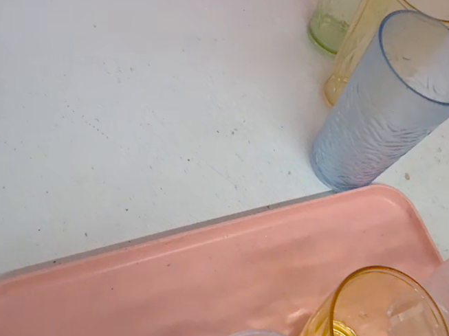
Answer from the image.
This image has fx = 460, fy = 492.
Prompt: Placing a thin print of this photo face up on a lightbox and looking down, which side would the tray at pixel x=124, y=315 appear on: right or left?
Response: left

Prompt: Would tapping the ribbed blue-grey plastic tumbler from the right move it closer to the middle of the image?
Response: yes

